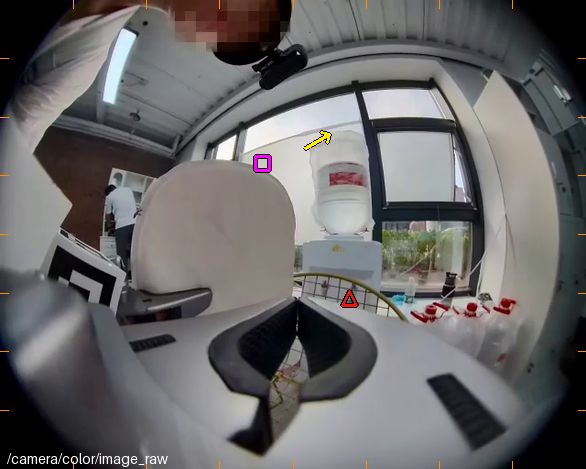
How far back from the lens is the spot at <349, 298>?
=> About 36.3 cm from the camera.
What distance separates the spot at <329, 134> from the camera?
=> Around 52.7 cm.
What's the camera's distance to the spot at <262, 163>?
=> It's roughly 158.4 cm from the lens.
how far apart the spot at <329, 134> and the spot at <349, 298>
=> The distance is about 64.3 cm.
